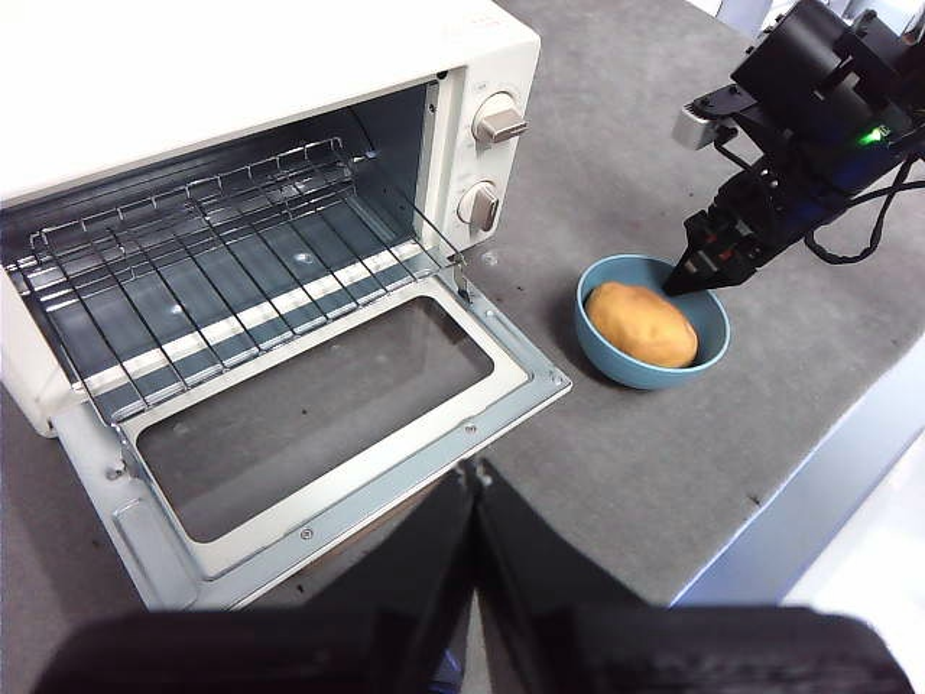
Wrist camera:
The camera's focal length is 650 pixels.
Question: Scanning this image left to right, as in English, would you reach the potato after or before the centre?
Answer: after

Question: If someone blew on the potato from the side facing the middle of the photo, which way would it drift in the image, right or left?
Answer: right

